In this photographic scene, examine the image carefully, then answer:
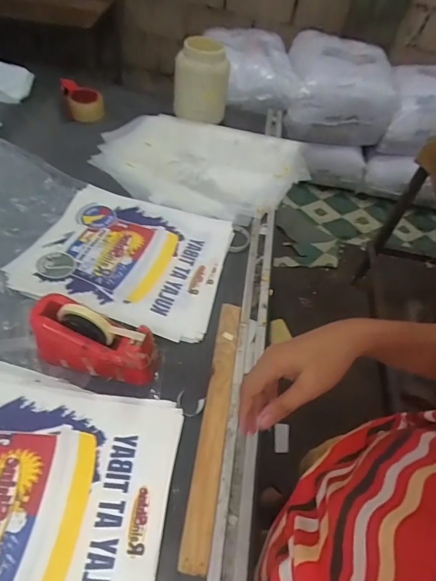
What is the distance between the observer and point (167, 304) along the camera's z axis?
773 mm

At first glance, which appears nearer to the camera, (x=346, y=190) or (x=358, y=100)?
(x=358, y=100)

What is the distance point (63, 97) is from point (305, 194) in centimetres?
151.7

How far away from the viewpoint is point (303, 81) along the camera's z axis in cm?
204.3

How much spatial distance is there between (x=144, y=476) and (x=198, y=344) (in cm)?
24.8

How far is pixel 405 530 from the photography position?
0.276m

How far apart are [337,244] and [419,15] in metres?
1.028

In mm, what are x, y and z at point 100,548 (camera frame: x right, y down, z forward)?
(-149, 328, 496)

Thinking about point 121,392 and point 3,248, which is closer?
point 121,392

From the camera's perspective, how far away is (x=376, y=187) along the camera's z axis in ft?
8.080

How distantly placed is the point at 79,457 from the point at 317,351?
1.269 ft

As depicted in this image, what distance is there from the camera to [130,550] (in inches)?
19.67

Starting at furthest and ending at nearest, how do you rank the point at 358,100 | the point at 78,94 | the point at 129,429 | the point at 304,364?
1. the point at 358,100
2. the point at 78,94
3. the point at 129,429
4. the point at 304,364

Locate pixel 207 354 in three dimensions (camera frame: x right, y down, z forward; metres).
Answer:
(-0.019, 0.118, 0.718)

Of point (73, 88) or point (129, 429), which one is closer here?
point (129, 429)

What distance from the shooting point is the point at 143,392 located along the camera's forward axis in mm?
653

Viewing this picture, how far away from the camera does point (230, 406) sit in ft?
2.092

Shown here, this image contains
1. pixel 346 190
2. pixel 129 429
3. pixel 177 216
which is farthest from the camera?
pixel 346 190

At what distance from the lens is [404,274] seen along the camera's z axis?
1.751m

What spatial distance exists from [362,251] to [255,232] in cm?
127.4

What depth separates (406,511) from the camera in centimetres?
28.8

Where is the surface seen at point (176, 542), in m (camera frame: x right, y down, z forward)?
(-0.060, 0.362, 0.561)

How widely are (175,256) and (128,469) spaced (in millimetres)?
444
